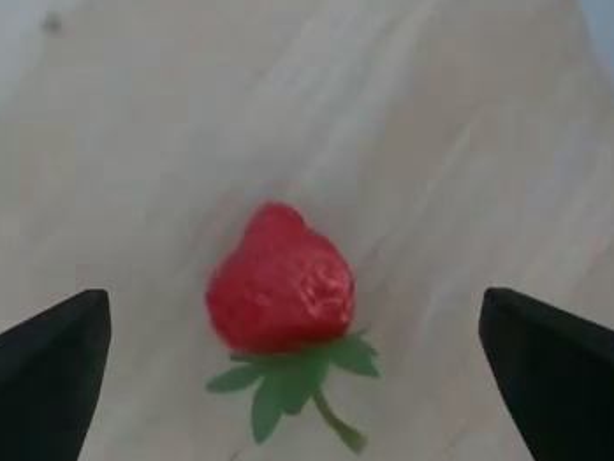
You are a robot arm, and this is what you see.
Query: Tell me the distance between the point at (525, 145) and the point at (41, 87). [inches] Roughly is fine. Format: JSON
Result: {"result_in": 5}
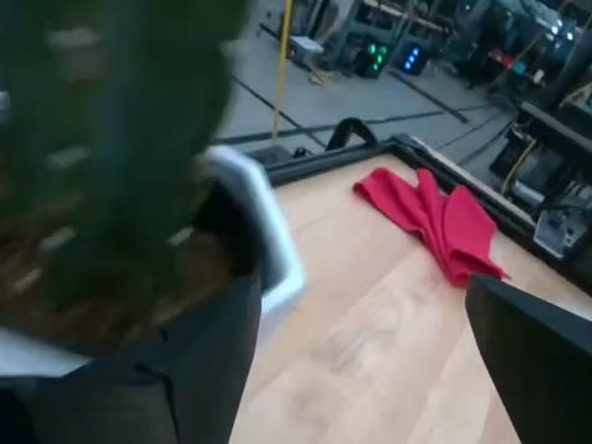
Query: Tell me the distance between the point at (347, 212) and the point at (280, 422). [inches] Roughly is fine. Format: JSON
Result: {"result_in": 11}
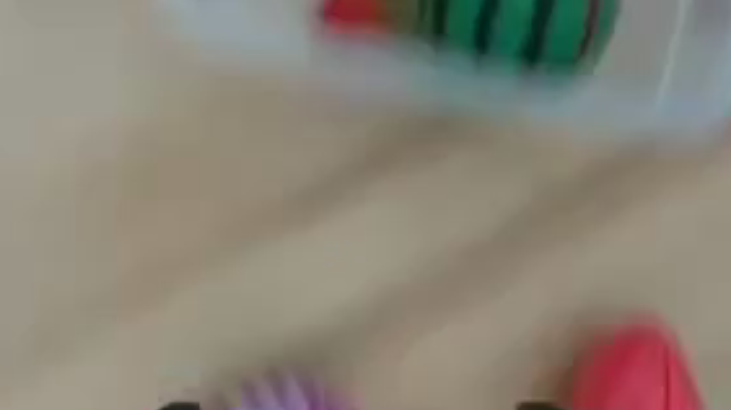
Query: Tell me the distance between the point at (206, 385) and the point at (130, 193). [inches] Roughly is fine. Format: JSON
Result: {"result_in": 3}
